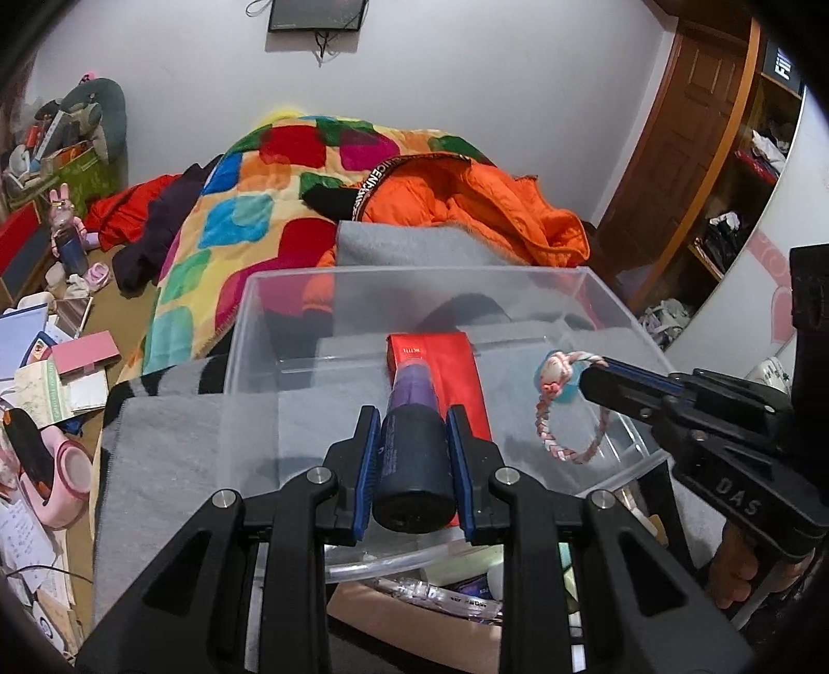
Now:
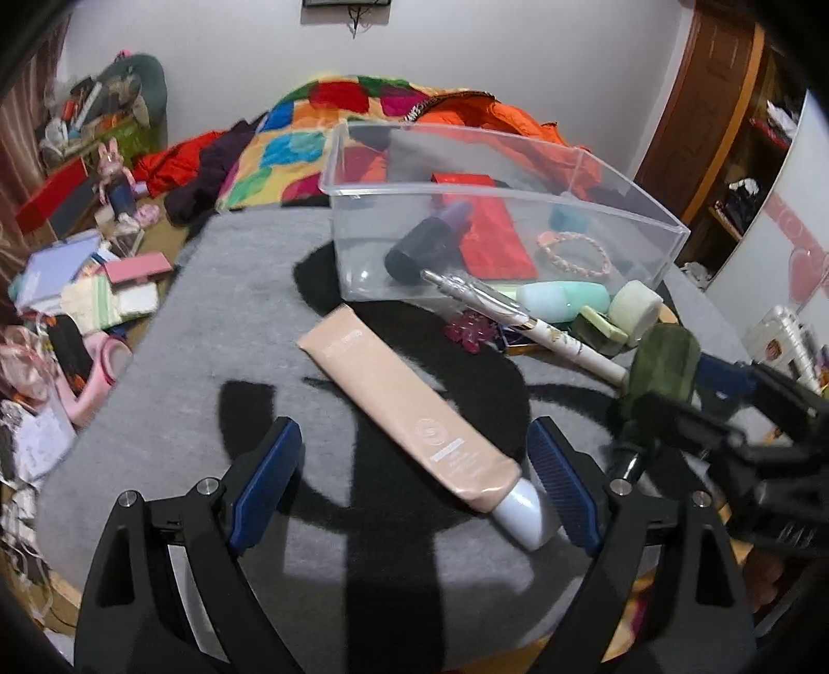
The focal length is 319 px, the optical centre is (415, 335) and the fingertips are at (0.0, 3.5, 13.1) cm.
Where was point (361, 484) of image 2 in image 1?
out of view
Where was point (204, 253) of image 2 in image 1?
[123, 463]
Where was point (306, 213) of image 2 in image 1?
[229, 407]
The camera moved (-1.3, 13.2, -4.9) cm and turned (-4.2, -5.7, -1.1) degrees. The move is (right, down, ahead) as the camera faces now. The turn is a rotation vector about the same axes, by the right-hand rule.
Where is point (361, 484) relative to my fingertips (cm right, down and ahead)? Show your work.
Match in image 1: out of view, so can't triangulate
Depth ≈ 11.2 cm
Right of the camera ≈ -2.1 cm
Down from the camera ≈ 5.7 cm
From the fingertips = (right, down, depth) - fingertips = (-2.1, 5.7, 11.2) - (0.0, 3.5, 13.1) = (-2.1, 2.2, -1.9) cm
Would the fingertips close on that exact spot? maybe
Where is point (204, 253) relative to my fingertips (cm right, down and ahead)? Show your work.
Match in image 1: (123, 463)
Lens distortion: too large to triangulate
Depth ≈ 20.2 cm
Right of the camera ≈ -16.3 cm
Down from the camera ≈ -6.3 cm
From the fingertips = (right, down, depth) - fingertips = (-16.3, -6.3, 20.2) - (0.0, 3.5, 13.1) = (-16.3, -9.8, 7.1) cm
Would the fingertips close on that exact spot? no
